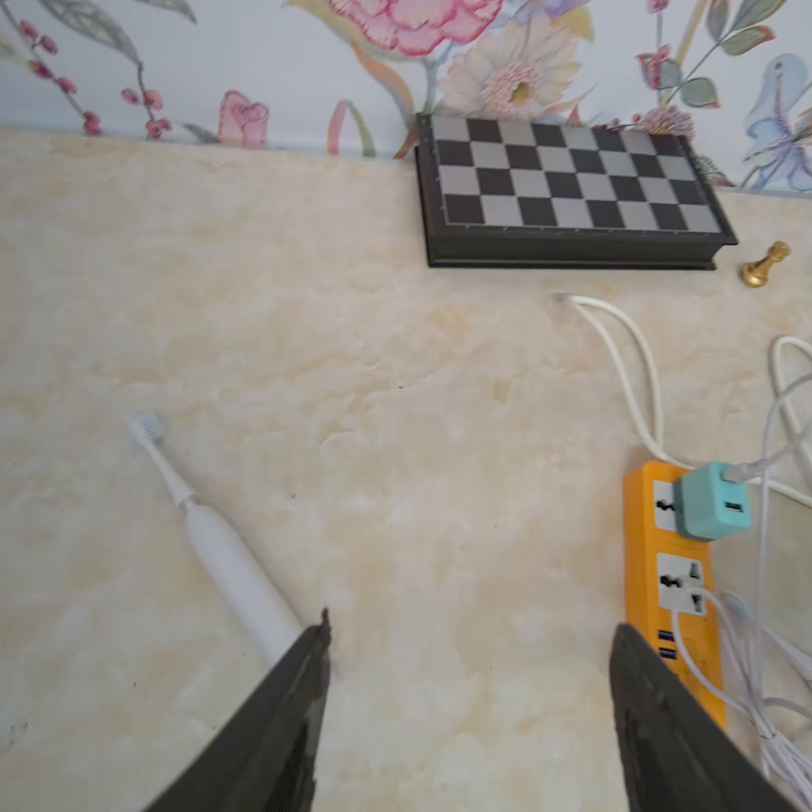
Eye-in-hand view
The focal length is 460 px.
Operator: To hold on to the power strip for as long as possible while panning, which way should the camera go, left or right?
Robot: Right.
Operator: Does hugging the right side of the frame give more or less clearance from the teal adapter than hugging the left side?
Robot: Less.
